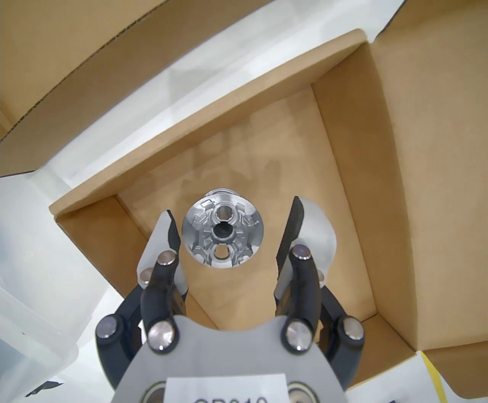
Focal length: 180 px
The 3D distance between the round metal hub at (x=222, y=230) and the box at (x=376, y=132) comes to 5 inches.
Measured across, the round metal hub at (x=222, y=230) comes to 2 inches.
